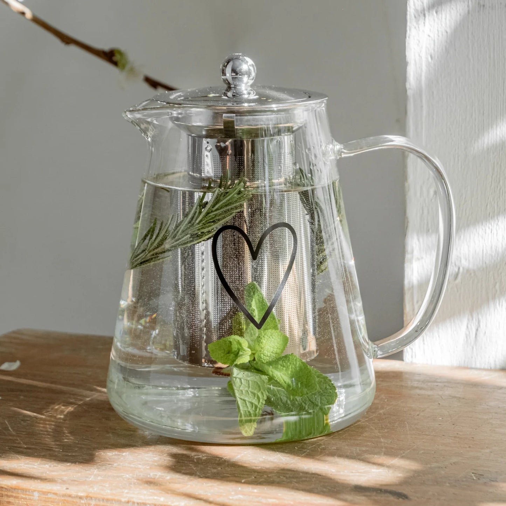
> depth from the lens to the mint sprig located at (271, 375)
45.0 centimeters.
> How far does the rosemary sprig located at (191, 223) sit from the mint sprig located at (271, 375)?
8.1 centimeters.
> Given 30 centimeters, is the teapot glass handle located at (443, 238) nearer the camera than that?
No.
